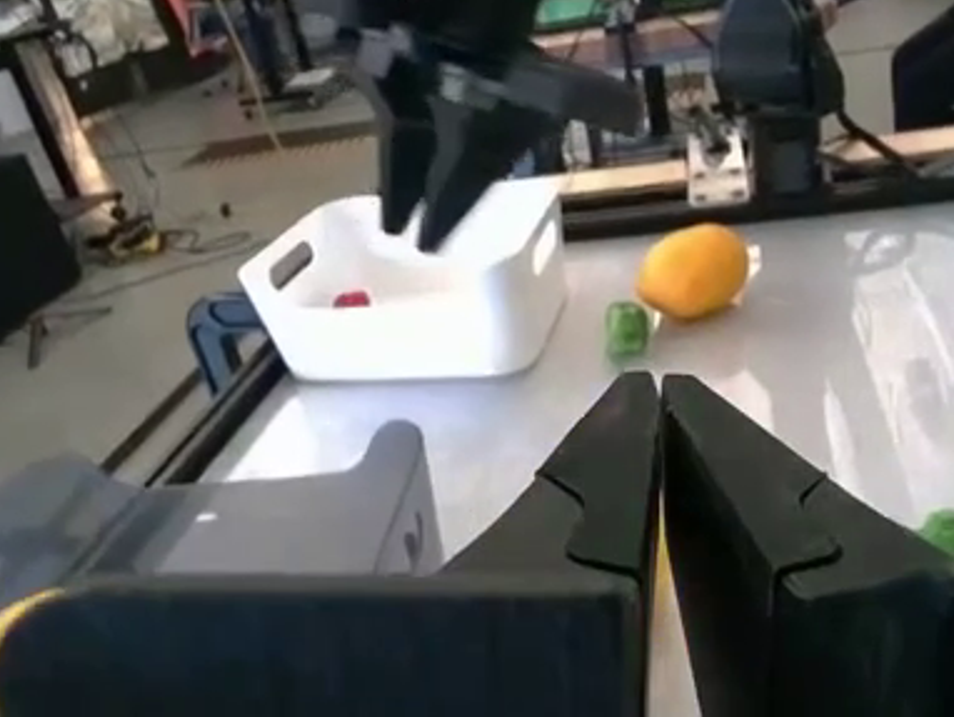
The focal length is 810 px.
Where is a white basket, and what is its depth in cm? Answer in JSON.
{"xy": [460, 318], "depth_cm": 48.5}
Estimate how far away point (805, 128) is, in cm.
62.7
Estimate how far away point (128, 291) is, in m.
3.157
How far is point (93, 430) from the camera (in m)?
2.249
